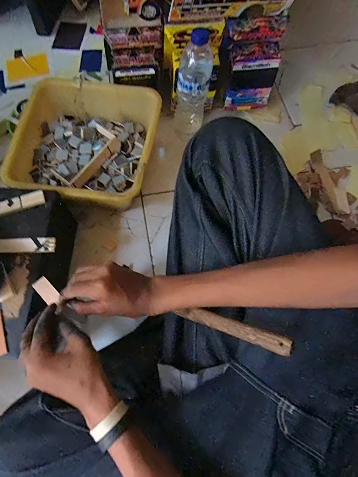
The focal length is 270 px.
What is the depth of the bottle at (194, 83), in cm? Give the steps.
Edges: (203, 27), (182, 137)
True size ≈ 23.7 cm
Apparent size = sqrt((203 - 182)^2 + (137 - 27)^2) = 112 px
Depth = focal length * true size / apparent size = 270 * 23.7 / 112 = 57.1 cm
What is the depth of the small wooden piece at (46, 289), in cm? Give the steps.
Edges: (37, 280), (57, 304)
True size ≈ 4.9 cm
Apparent size = sqrt((57 - 37)^2 + (304 - 280)^2) = 31 px
Depth = focal length * true size / apparent size = 270 * 4.9 / 31 = 42.7 cm
